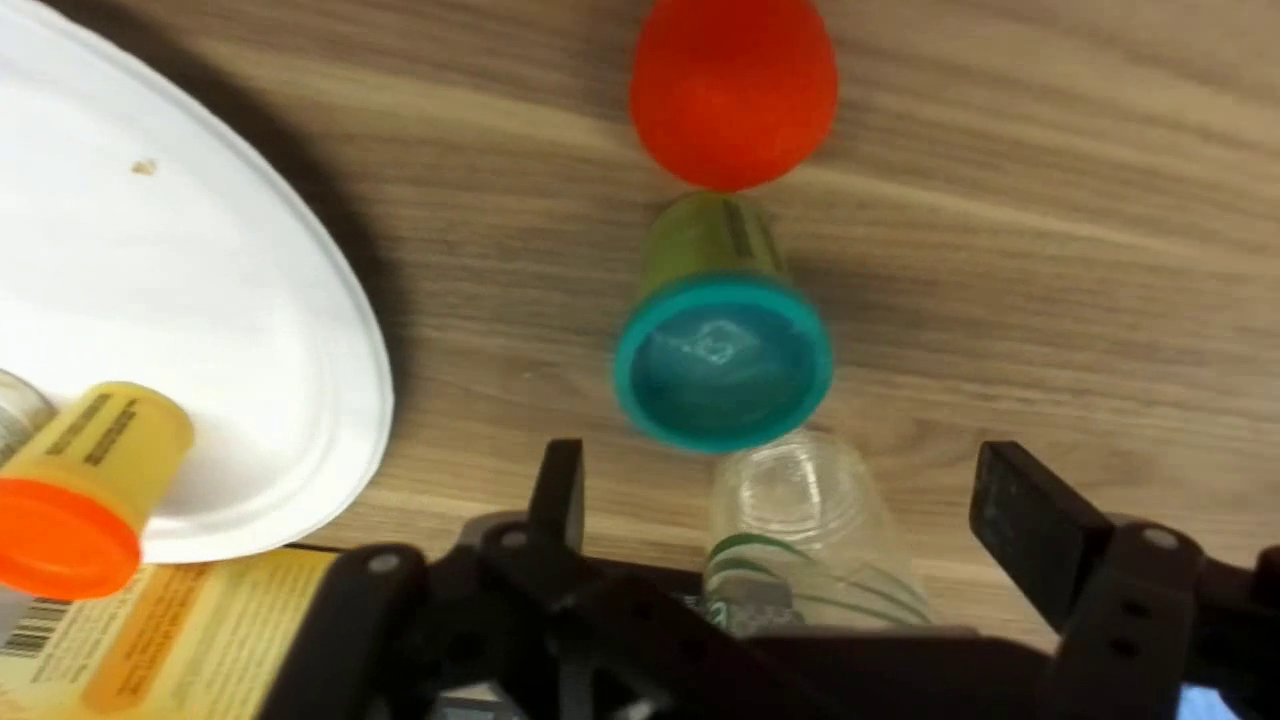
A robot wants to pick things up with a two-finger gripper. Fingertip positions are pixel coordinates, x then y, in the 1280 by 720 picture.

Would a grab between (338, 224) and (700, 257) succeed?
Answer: No

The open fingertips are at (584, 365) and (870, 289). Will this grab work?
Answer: Yes

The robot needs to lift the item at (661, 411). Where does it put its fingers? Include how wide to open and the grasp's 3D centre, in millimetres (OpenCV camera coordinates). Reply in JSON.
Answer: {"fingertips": [[576, 319], [856, 287]], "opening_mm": 73, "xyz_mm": [18, -16, 192]}

